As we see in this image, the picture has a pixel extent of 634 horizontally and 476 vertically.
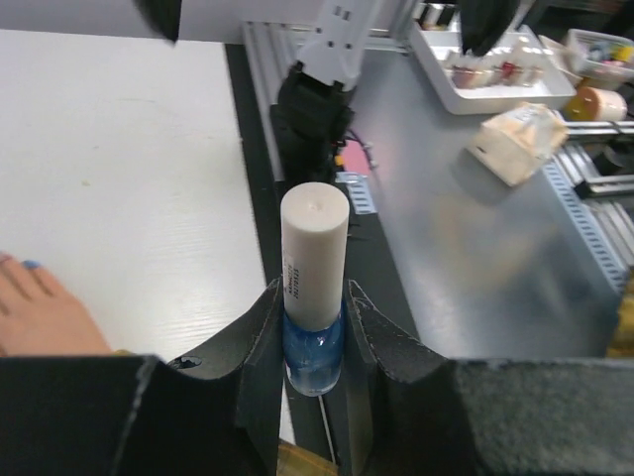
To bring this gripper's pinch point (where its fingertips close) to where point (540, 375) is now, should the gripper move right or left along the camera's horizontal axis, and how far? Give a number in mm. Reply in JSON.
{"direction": "right", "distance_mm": 21}

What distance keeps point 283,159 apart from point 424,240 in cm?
21.8

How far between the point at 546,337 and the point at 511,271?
3.76 inches

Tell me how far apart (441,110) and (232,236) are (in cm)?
43.8

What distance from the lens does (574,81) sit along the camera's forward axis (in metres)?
2.030

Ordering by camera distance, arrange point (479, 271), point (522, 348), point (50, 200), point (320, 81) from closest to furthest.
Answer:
1. point (320, 81)
2. point (50, 200)
3. point (522, 348)
4. point (479, 271)

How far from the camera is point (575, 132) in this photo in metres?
0.694

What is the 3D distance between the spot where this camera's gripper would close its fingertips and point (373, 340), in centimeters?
6.3

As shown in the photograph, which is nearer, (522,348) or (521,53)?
(522,348)

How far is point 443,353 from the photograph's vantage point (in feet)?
1.482

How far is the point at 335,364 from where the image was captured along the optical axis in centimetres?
12.5

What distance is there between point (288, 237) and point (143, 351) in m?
0.358

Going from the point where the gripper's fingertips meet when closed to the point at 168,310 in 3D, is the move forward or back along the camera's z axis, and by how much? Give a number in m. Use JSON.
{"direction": "forward", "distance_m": 0.259}

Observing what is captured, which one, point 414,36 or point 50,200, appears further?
point 414,36

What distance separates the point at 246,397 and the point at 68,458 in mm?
37

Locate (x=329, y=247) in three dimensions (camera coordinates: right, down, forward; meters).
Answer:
(0.002, 0.001, 0.085)

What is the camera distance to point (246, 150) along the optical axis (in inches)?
21.18

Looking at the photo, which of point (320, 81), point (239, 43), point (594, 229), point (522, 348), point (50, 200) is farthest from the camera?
point (239, 43)

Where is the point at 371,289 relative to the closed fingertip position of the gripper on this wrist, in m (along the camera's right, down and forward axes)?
(0.065, 0.037, 0.321)

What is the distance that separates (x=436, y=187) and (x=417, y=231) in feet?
0.301

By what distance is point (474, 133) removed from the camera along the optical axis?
0.661 meters

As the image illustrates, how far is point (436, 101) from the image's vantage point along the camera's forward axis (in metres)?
0.680

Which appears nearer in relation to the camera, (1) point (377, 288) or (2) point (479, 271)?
(1) point (377, 288)

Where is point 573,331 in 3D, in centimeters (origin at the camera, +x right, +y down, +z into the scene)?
(33.6, 11.6, 50.9)

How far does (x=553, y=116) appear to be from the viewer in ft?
2.016

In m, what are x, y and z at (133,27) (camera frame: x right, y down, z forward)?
(-0.305, -0.354, 0.629)

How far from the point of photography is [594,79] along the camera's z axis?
2018 millimetres
